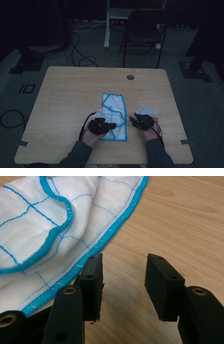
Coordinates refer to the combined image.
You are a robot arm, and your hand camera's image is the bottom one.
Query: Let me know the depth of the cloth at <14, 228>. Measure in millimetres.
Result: roughly 134 millimetres
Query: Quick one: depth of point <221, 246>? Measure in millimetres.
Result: roughly 141 millimetres
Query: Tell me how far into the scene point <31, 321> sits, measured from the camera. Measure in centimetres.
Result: roughly 6.2 centimetres
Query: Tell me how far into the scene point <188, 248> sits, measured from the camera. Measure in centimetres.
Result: roughly 13.9 centimetres
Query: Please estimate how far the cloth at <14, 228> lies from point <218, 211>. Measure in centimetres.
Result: roughly 20.8 centimetres
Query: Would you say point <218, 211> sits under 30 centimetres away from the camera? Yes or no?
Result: yes
